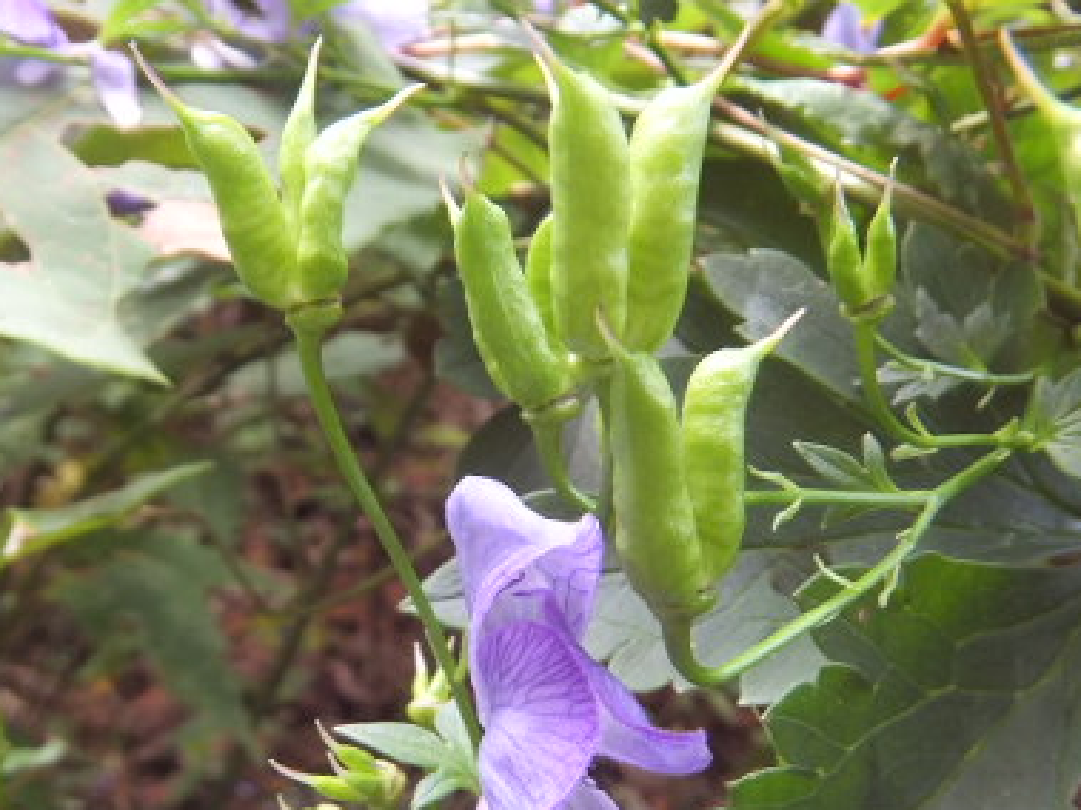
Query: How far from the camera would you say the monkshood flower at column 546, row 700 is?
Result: around 16 cm
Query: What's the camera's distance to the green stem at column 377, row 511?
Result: around 17 cm
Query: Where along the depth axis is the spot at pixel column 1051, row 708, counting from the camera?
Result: around 19 cm
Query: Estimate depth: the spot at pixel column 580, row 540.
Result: around 16 cm
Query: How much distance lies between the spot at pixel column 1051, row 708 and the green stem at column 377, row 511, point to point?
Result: around 6 cm
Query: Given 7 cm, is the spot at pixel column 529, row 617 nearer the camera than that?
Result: no
